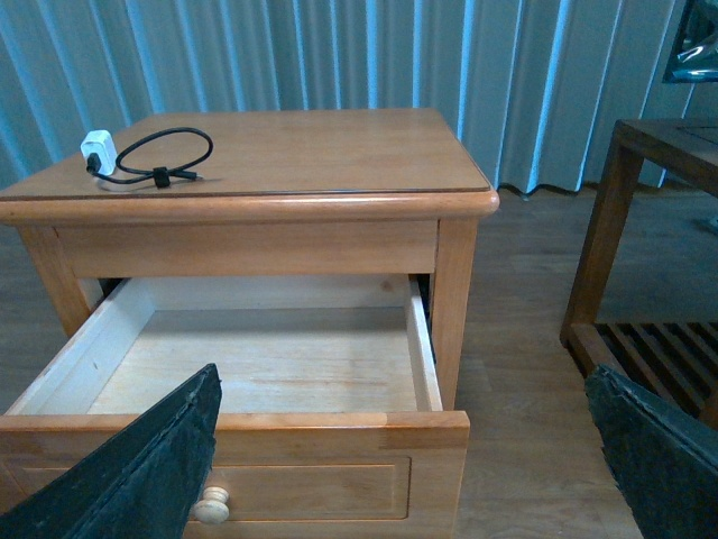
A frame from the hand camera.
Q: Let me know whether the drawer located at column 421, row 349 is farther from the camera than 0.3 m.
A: yes
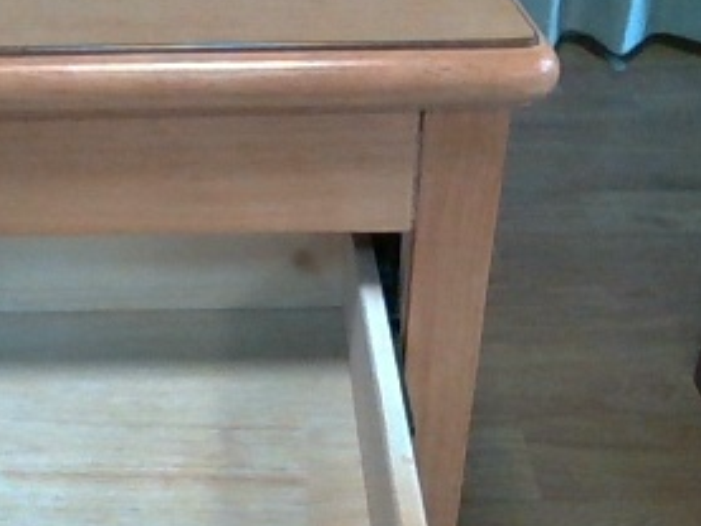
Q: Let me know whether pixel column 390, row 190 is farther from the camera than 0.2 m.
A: yes
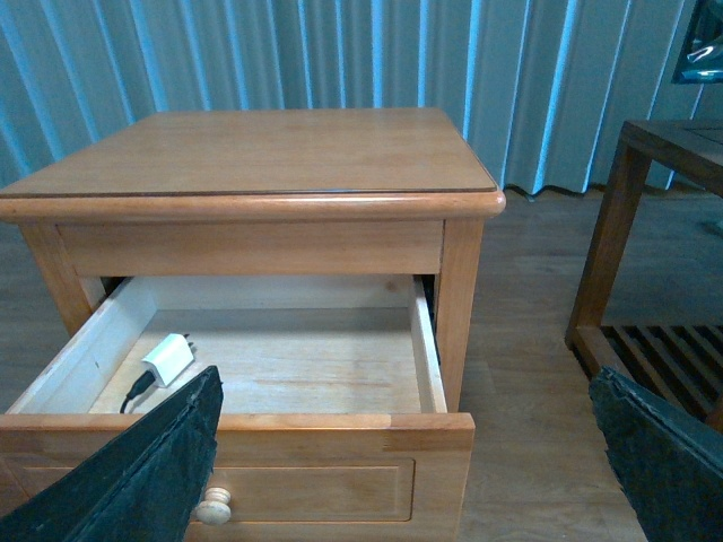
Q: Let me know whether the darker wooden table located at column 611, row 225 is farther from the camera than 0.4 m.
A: yes
